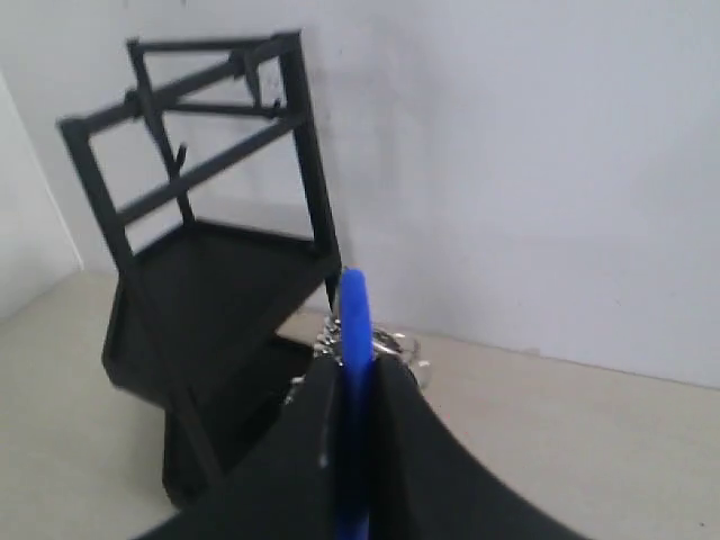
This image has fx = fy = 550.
The blue sleeve at 352,321 sits 4.5 inches from the camera.
From the viewpoint of this photo, the spot at pixel 23,98 is 34.3 inches away.
With the spot at pixel 280,503 set to zero depth, the spot at pixel 165,221 sits at 31.5 inches.
Looking through the camera, the spot at pixel 386,379 is about 4.0 inches away.
The range from the camera to the spot at pixel 417,224 is 25.0 inches.
From where the picture was taken, the spot at pixel 230,17 is about 24.0 inches away.
